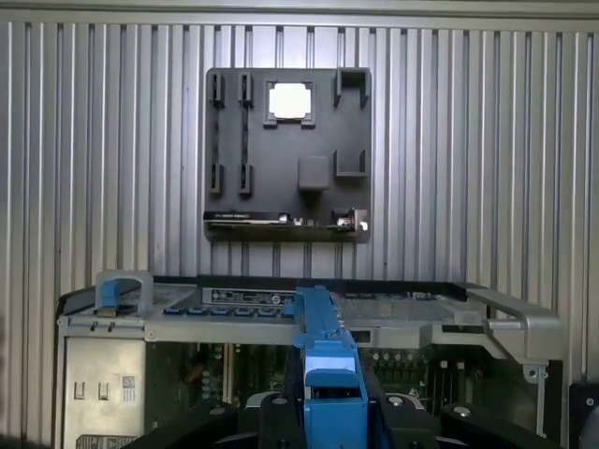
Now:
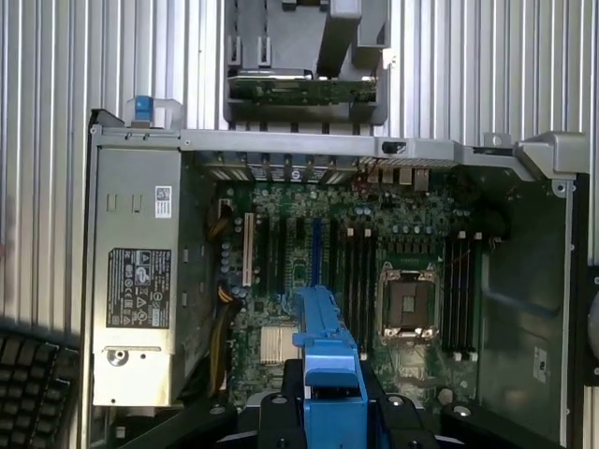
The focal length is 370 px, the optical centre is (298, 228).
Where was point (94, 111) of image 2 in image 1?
[61, 300]
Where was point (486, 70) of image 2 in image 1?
[474, 185]
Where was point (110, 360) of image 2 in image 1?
out of view
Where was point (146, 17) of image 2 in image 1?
[128, 138]
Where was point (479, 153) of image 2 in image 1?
[449, 331]
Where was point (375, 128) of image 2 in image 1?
[359, 247]
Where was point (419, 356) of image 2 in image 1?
out of view
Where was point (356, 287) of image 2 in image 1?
hidden
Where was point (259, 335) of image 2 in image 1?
out of view
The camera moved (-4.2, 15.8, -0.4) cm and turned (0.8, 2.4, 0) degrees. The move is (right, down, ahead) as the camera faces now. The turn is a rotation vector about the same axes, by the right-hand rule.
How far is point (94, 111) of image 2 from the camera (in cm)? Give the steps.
In image 1: (61, 300)
Lens distortion: small
With the camera's turn undone = (61, 300) rotated by (-0.8, -2.4, 0) degrees = (38, 308)
Shift in y = 308 − 111 = 197 px
Pixels from centre = 308 − 228 = 80 px
Depth = (focal length × move down − pixels from centre × move ahead) ÷ shift = (370 × 15.8 − 80 × (-0.4)) ÷ 197 = (5846 − (-32)) ÷ 197 = 5878 ÷ 197 = 29.8 cm
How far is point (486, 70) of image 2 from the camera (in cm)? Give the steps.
In image 1: (474, 185)
Lens distortion: small
With the camera's turn undone = (474, 185) rotated by (-0.8, -2.4, 0) degrees = (455, 191)
Shift in y = 191 − 70 = 121 px
Pixels from centre = 191 − 228 = -37 px
Depth = (focal length × move down − pixels from centre × move ahead) ÷ shift = (370 × 15.8 − (-37) × (-0.4)) ÷ 121 = (5846 − 14.8) ÷ 121 = 5831.2 ÷ 121 = 48.2 cm
